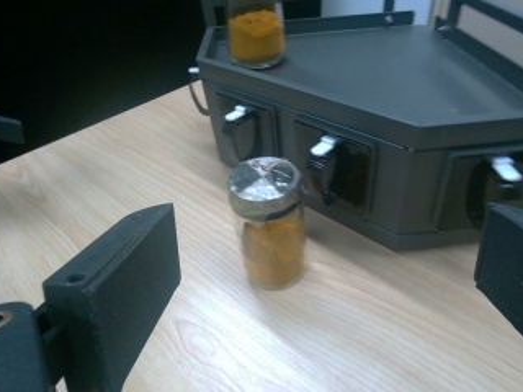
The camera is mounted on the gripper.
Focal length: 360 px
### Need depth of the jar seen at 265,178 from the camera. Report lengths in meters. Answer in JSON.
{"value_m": 0.31}

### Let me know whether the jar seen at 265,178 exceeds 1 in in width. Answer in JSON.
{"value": true}

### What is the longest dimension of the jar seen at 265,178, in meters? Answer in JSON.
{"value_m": 0.13}

